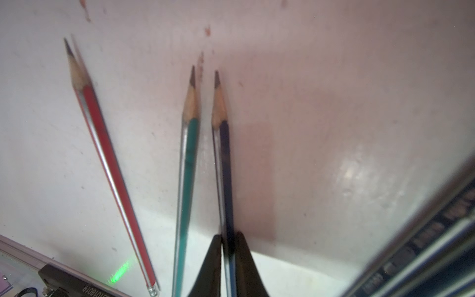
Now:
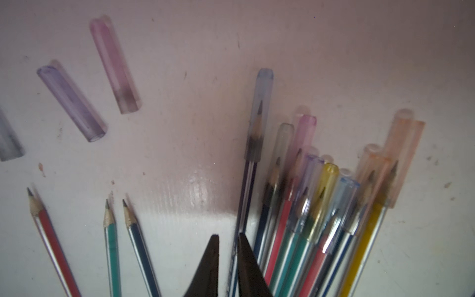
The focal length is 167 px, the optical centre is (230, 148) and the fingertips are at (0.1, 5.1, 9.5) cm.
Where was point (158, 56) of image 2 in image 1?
out of view
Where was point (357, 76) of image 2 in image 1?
out of view
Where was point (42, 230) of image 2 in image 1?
[89, 117]
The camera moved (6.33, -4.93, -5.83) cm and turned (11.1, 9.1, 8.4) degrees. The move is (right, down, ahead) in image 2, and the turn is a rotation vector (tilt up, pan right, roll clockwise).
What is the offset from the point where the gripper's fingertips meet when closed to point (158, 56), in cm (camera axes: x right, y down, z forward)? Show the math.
Match in image 1: out of view, so can't triangulate
Depth by eye: about 9.8 cm
Right of the camera: about -4.2 cm
Down from the camera: about -5.0 cm
Offset = (right, down, depth) - fingertips = (-4.2, -5.0, 9.8) - (0.1, 5.1, 9.5) = (-4.3, -10.1, 0.3) cm
Would closing now pinch that exact spot? no
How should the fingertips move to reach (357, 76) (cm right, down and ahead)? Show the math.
Match in image 1: out of view, so can't triangulate
Depth by eye: about 9.0 cm
Right of the camera: about 7.0 cm
Down from the camera: about -3.6 cm
Offset = (right, down, depth) - fingertips = (7.0, -3.6, 9.0) - (0.1, 5.1, 9.5) = (6.9, -8.7, -0.5) cm
Would closing now pinch that exact spot? no
